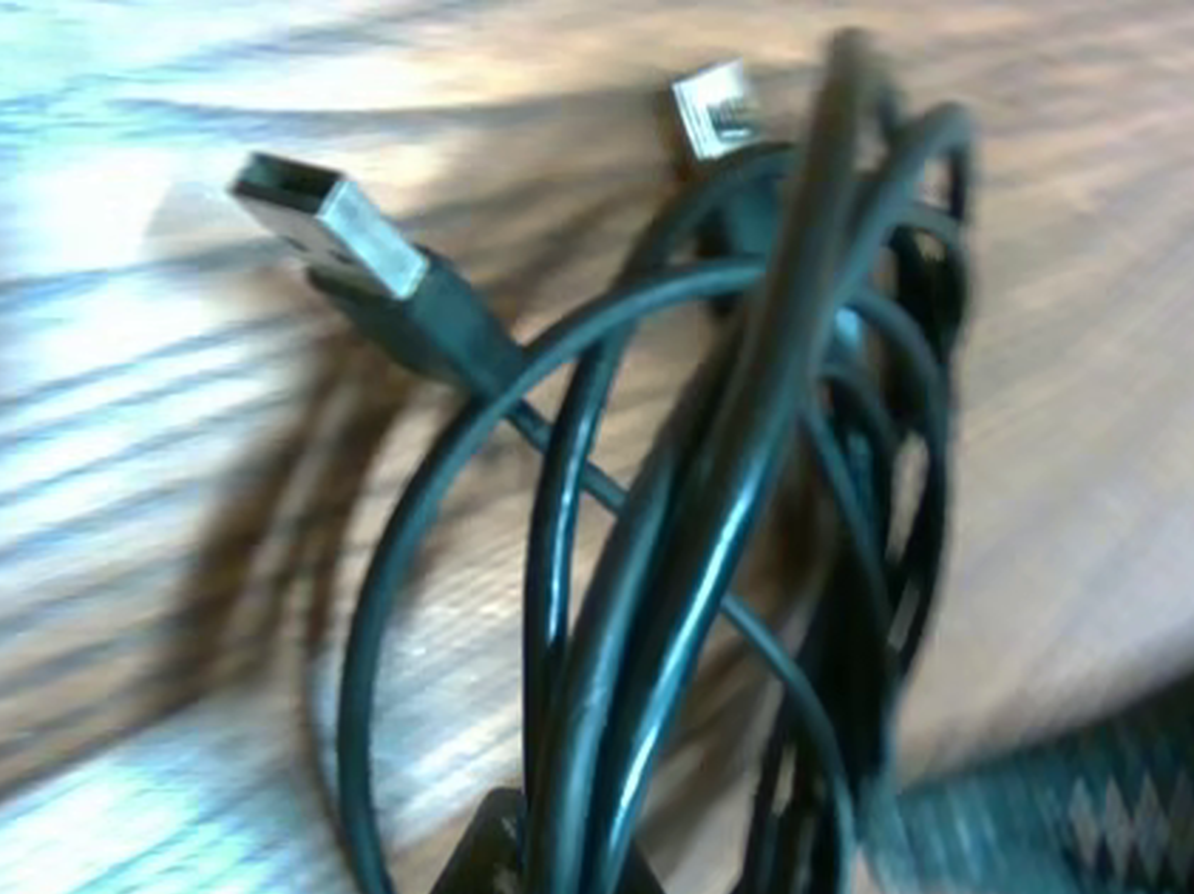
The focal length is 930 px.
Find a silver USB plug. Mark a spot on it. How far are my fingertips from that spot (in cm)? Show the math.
Where the fingertips would meet: pixel (554, 840), depth ≈ 9.5 cm
Silver USB plug: pixel (313, 208), depth ≈ 7.7 cm
Forward = object depth - fingertip depth = 7.7 - 9.5 = -1.8 cm
Right of the fingertips ≈ -2.0 cm
Down from the fingertips ≈ -5.9 cm
Distance = sqrt(forward^2 + right^2 + down^2) = sqrt((-1.8)^2 + (-2.0)^2 + (-5.9)^2) = 6.5 cm
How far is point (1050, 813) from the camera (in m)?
0.12
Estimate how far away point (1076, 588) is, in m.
0.26
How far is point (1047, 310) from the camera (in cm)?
21.5
